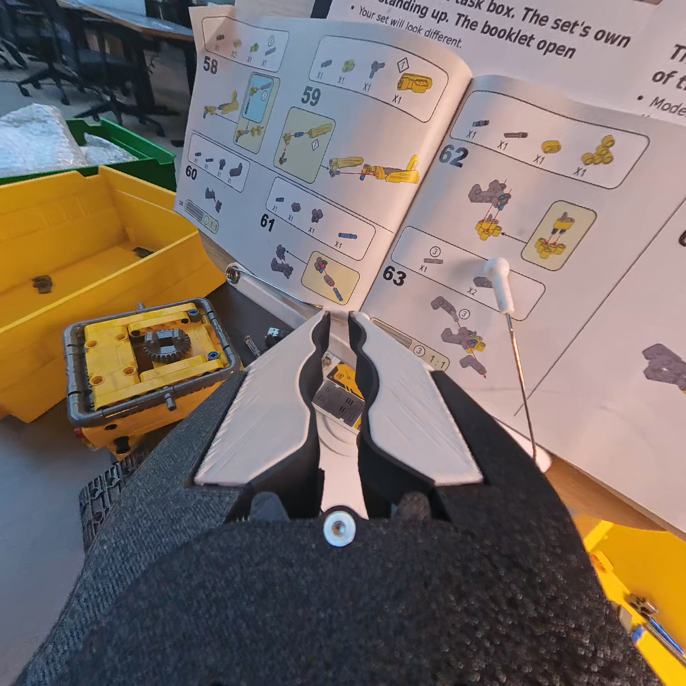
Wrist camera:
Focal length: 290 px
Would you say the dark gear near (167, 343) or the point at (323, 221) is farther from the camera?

the dark gear near (167, 343)

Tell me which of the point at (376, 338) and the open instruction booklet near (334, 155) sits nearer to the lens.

the point at (376, 338)

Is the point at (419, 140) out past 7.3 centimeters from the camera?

yes

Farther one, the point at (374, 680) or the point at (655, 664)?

the point at (655, 664)

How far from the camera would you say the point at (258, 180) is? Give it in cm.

about 17.0 centimeters

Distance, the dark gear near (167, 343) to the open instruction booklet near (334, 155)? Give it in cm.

about 16.5 centimeters

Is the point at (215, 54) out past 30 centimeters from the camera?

no

